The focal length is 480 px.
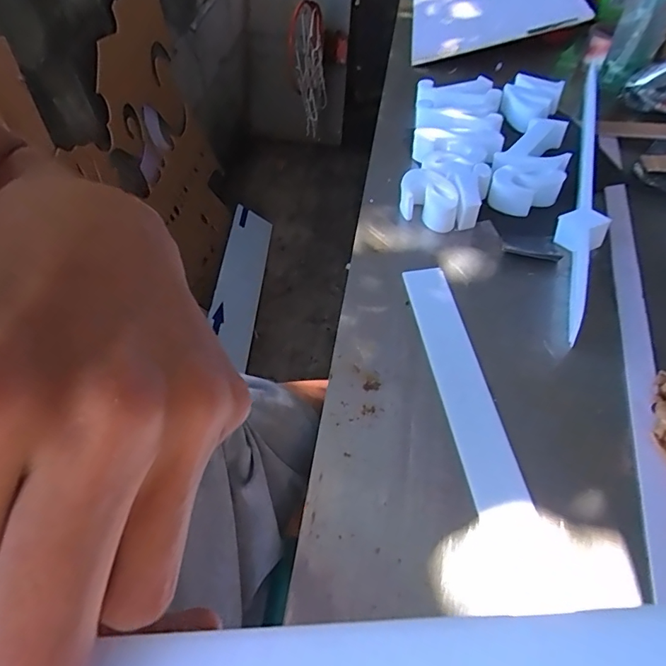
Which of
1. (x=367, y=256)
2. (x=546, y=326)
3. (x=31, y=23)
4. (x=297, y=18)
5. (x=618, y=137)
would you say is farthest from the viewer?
(x=297, y=18)

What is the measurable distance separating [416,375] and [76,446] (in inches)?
17.53

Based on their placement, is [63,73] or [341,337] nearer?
[341,337]

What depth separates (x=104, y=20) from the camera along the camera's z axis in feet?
3.96

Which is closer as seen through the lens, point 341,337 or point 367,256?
point 341,337

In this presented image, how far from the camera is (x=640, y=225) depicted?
62.9 cm

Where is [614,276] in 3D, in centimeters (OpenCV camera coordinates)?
(32.7, -6.6, 55.2)

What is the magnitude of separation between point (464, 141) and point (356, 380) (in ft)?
1.40

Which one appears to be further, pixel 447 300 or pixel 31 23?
pixel 31 23

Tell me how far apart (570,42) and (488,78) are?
211 mm

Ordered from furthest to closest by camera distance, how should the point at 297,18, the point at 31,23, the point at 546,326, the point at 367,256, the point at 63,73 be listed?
1. the point at 297,18
2. the point at 63,73
3. the point at 31,23
4. the point at 367,256
5. the point at 546,326

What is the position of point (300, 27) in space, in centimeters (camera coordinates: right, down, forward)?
(-12.6, -119.2, 185.7)

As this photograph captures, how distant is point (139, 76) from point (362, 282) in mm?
1320

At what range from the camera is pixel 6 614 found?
7.4 cm

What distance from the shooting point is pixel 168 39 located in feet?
4.98

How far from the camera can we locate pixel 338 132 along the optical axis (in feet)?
7.65

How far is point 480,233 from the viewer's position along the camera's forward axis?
0.65 meters

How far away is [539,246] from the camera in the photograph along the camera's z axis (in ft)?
2.04

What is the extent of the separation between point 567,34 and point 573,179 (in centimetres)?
39.6

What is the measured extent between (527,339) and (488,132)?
1.167 ft

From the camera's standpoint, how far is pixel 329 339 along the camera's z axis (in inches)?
60.72

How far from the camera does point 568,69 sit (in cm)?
91.7

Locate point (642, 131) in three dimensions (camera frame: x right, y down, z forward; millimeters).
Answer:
(480, -314, 738)
